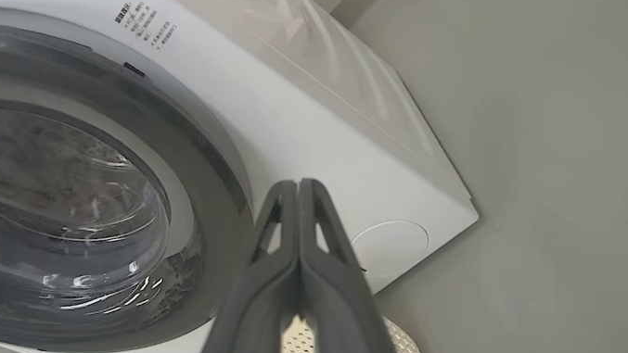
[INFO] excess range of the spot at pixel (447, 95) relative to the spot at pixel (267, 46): 13.0 inches
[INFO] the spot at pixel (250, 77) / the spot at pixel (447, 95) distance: 17.5 inches
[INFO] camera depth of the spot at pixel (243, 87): 15.8 inches
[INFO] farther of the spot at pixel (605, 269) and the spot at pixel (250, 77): the spot at pixel (605, 269)
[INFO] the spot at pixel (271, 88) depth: 16.1 inches
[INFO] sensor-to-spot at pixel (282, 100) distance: 16.5 inches
